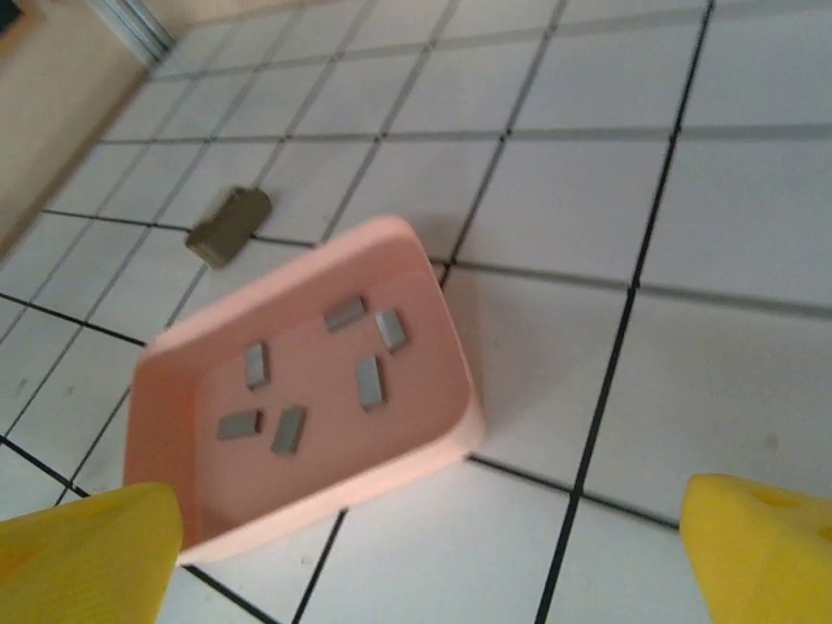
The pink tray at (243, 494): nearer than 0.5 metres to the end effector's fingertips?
yes
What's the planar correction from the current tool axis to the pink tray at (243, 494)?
0.093 metres left; 0.132 metres down
